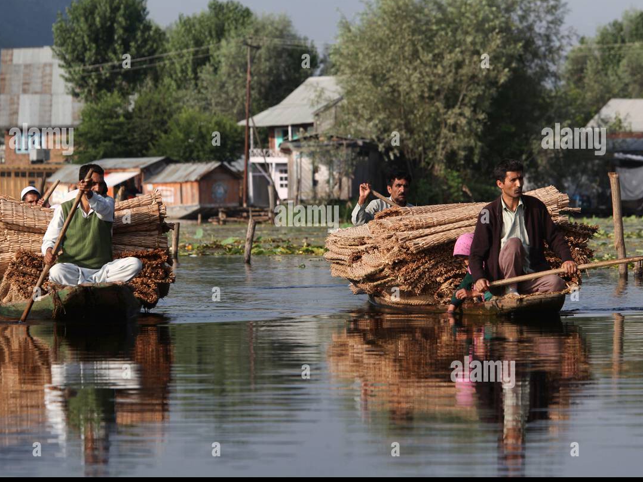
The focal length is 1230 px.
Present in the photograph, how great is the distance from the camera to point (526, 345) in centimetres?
1118

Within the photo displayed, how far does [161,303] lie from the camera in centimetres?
1625

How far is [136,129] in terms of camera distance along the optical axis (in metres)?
70.9

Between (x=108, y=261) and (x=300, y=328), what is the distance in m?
2.19

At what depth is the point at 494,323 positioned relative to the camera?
43.4ft

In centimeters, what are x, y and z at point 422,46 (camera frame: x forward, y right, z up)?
(4892, 401, 773)

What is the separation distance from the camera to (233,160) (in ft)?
223

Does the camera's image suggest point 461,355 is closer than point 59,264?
Yes

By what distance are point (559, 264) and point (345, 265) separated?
287 cm

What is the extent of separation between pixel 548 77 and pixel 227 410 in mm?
45983

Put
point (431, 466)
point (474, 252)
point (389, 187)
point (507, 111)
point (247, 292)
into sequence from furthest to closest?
point (507, 111), point (247, 292), point (389, 187), point (474, 252), point (431, 466)

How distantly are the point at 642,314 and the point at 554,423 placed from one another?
7.20 meters

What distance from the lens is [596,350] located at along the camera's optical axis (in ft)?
35.4

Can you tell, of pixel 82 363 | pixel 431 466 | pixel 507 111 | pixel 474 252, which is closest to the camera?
pixel 431 466

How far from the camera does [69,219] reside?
1252cm

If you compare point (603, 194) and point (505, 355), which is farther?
point (603, 194)

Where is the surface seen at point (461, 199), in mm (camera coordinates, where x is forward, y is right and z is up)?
(49171, 5609, 1674)

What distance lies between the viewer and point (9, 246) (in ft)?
44.8

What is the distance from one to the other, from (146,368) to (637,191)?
50.7 m

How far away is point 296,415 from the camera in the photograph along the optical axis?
7.74 metres

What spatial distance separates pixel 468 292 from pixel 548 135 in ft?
124

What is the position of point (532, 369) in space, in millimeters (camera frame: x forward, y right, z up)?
(9588, 1644, -1003)

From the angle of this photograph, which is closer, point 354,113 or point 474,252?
point 474,252
